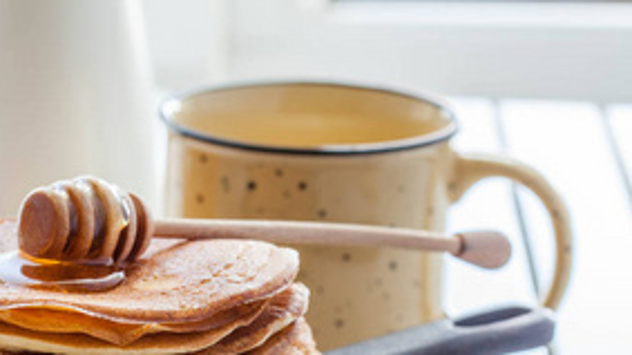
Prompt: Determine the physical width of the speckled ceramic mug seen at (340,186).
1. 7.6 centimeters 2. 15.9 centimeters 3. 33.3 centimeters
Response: 1

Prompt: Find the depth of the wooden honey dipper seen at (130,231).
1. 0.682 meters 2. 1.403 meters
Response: 1

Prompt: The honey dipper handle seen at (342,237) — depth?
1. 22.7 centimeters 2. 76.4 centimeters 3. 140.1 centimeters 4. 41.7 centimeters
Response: 2

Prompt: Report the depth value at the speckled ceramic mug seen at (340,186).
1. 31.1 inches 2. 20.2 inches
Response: 1

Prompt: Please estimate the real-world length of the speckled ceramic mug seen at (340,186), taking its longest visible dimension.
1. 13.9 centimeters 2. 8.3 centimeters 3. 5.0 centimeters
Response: 1

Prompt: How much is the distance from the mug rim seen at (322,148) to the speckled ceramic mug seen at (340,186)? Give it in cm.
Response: 1.4 centimeters

